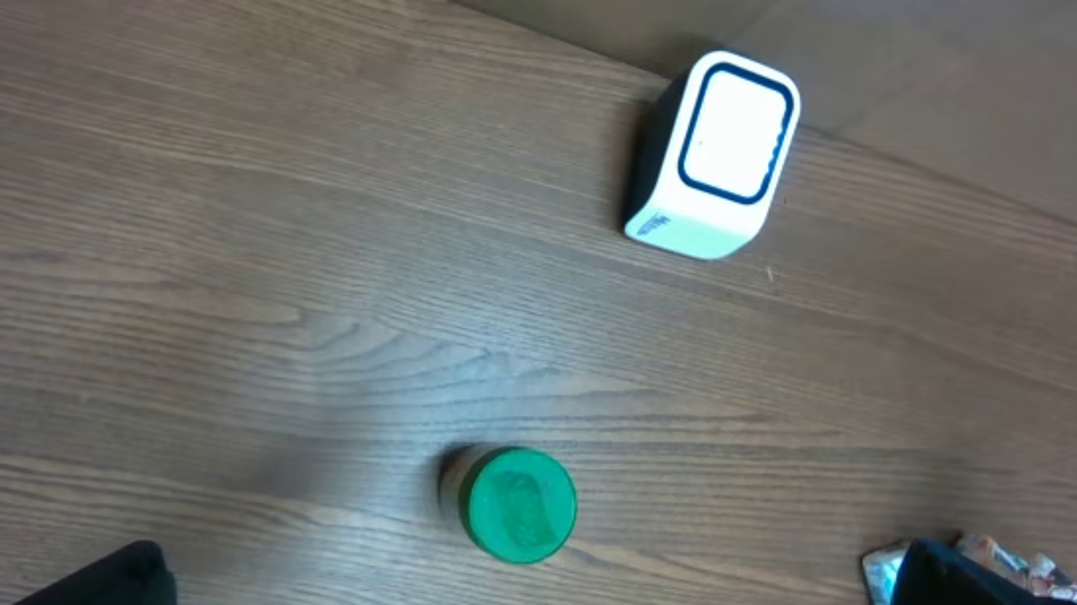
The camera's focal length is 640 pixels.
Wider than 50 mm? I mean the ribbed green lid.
Yep.
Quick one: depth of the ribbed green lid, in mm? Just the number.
366
